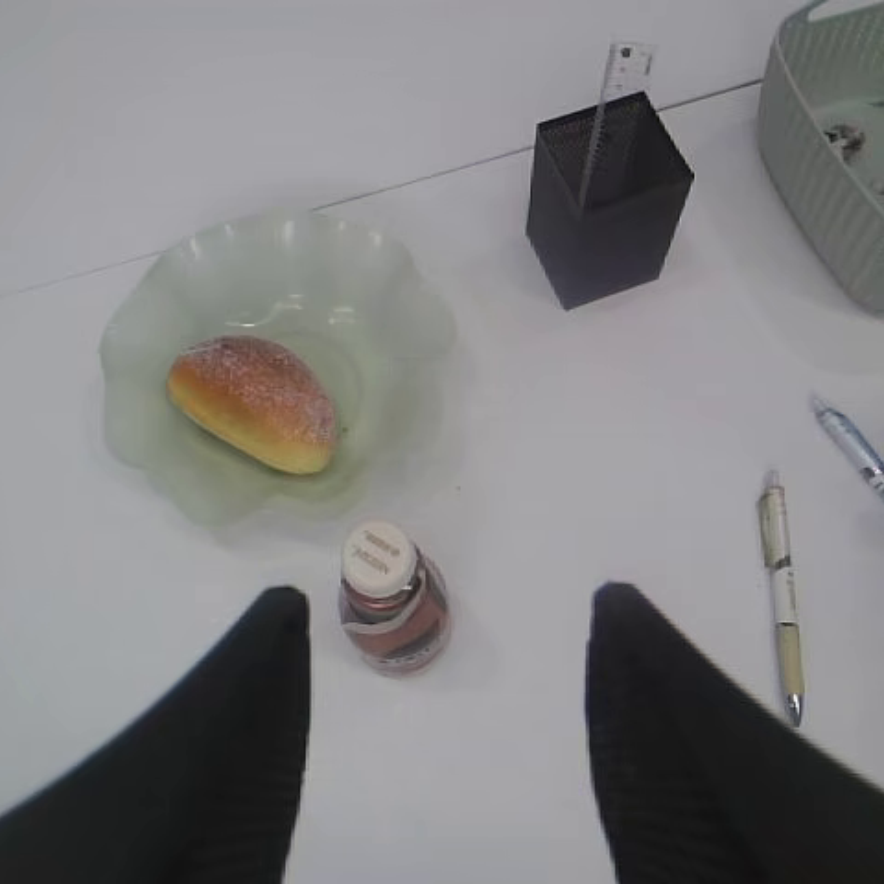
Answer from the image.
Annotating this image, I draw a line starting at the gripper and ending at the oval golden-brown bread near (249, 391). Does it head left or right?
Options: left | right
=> left
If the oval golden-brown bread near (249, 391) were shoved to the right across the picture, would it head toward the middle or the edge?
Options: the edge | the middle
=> the middle
